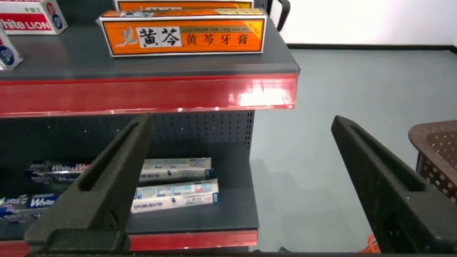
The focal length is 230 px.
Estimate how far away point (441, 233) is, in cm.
6.2
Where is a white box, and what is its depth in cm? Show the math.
Pixel: (168, 196)
Endpoints: (172, 184), (175, 207)
Apparent size = sqrt((175 - 172)^2 + (207 - 184)^2) = 23 px
Real size: about 6.1 cm
Depth = focal length * real size / apparent size = 230 * 6.1 / 23 = 61.0 cm
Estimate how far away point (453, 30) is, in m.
2.48
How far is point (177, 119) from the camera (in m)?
0.71
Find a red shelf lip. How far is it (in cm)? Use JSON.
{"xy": [32, 98], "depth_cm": 27.2}
